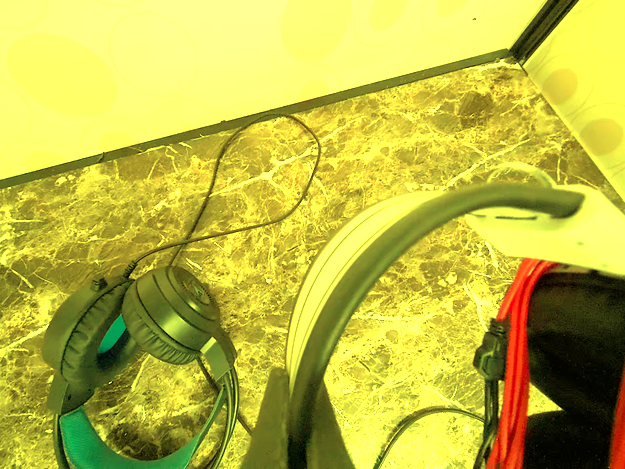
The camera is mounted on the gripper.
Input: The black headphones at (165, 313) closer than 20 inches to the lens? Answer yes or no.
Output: yes
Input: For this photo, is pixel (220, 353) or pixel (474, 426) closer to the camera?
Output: pixel (220, 353)
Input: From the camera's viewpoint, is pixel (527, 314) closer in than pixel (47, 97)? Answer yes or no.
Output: yes
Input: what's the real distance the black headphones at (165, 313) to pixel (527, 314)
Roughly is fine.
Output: 10 inches
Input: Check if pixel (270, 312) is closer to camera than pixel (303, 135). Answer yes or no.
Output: yes
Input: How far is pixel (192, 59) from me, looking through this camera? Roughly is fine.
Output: 14 inches
